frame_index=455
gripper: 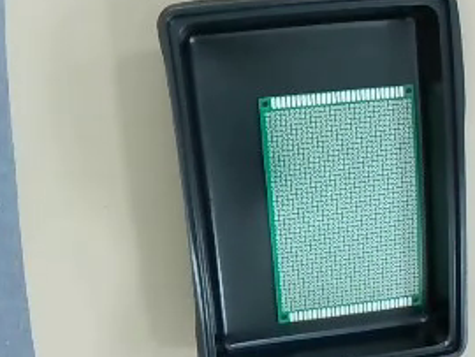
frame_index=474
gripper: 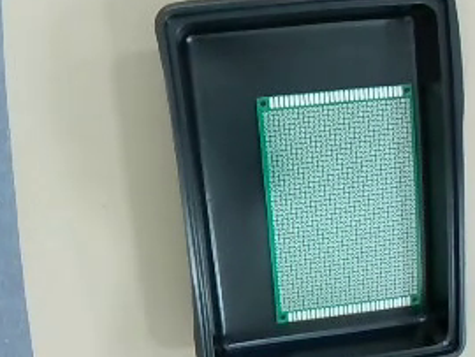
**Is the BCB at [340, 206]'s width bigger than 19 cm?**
no

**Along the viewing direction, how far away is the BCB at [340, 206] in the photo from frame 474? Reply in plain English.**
That's 32 cm.

